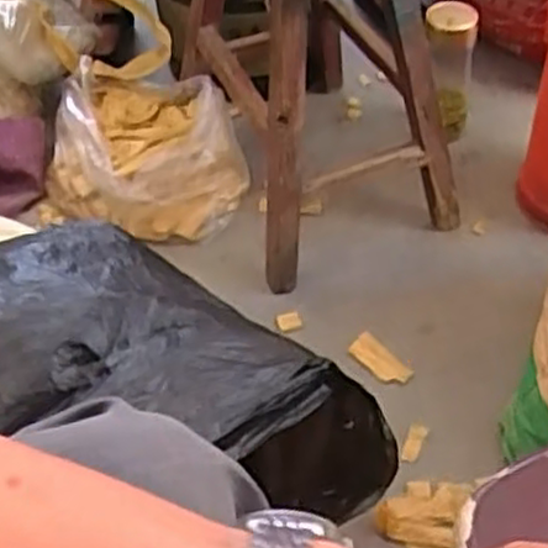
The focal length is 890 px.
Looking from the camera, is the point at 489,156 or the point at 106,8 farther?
the point at 106,8

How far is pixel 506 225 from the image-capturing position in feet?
3.810

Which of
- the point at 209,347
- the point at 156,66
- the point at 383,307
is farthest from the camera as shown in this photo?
the point at 156,66

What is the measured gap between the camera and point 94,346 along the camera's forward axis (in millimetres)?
689

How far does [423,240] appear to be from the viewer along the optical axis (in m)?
1.147

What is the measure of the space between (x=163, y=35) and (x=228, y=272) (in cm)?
40.4

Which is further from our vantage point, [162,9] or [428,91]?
[162,9]

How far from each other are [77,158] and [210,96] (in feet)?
0.644

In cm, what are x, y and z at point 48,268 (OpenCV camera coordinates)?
(-18.6, -0.5, 73.9)

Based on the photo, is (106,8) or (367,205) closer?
(367,205)

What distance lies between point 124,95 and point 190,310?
0.642 m

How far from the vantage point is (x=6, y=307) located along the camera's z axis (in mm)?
695

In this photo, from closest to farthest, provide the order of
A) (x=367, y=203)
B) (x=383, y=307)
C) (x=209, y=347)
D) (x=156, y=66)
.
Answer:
(x=209, y=347), (x=383, y=307), (x=367, y=203), (x=156, y=66)

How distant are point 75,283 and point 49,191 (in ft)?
1.658

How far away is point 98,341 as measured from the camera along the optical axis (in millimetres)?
691

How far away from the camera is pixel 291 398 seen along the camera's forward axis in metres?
0.672

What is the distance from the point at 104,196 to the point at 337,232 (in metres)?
0.303

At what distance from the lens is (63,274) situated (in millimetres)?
734

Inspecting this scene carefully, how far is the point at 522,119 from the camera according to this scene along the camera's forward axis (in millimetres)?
1254

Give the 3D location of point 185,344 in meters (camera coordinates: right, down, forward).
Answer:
(-0.067, 0.053, 0.680)

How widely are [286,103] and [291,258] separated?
0.204 meters

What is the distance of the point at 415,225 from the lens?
1146 millimetres

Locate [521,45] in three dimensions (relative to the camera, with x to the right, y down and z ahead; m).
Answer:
(0.388, -0.358, 1.354)
